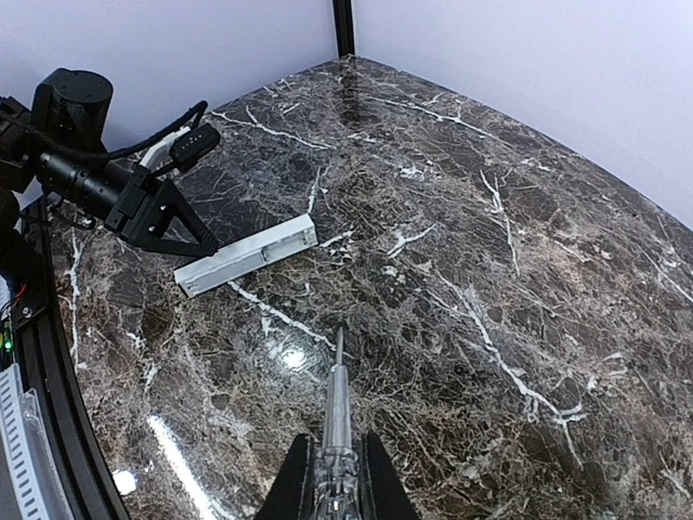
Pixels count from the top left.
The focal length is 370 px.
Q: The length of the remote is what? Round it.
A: 6 inches
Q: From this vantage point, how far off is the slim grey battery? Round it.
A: 4 inches
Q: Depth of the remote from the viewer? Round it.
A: 14 inches
